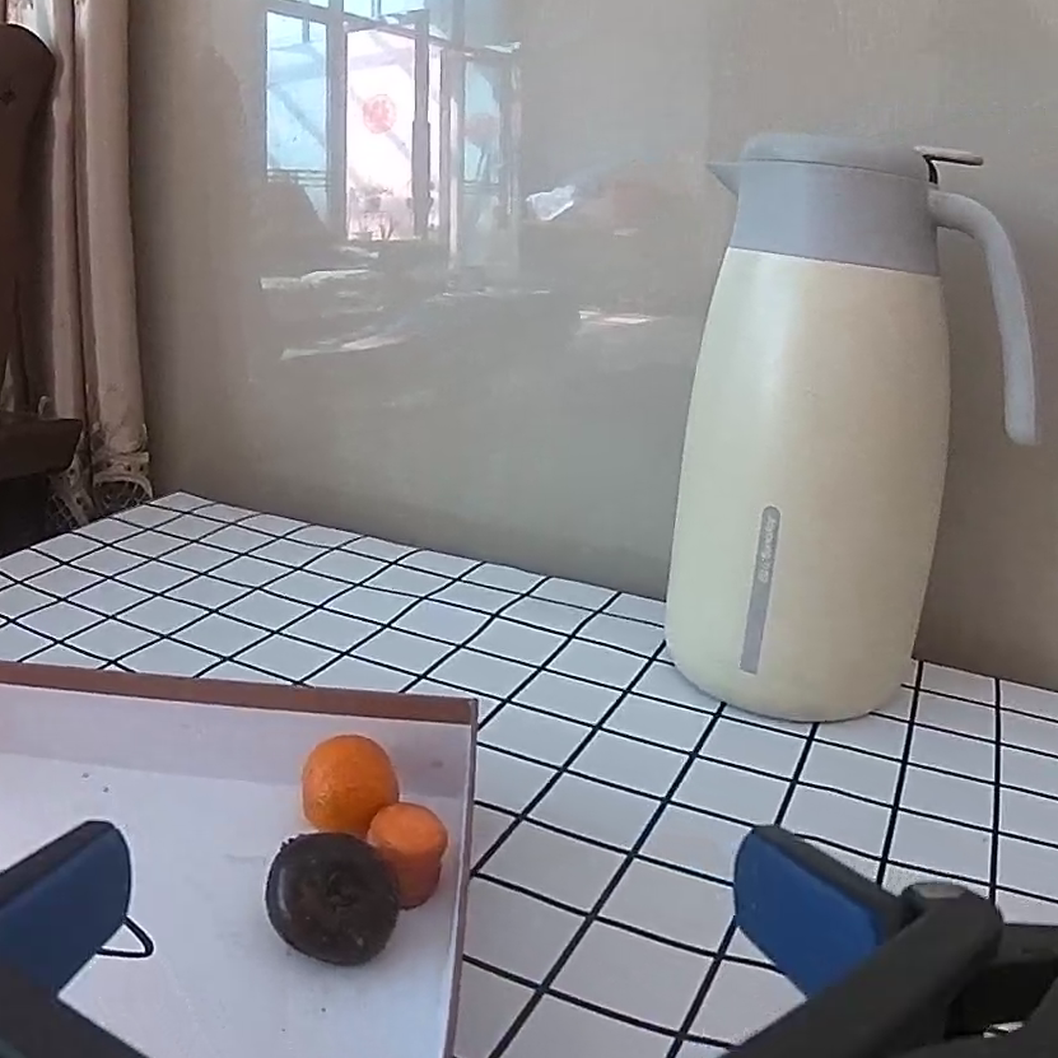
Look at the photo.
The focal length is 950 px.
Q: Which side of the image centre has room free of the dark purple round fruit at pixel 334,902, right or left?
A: Right
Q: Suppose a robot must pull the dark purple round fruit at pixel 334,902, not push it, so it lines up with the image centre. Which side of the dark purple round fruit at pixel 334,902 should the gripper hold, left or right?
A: Right
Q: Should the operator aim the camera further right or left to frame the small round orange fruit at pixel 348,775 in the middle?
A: Left
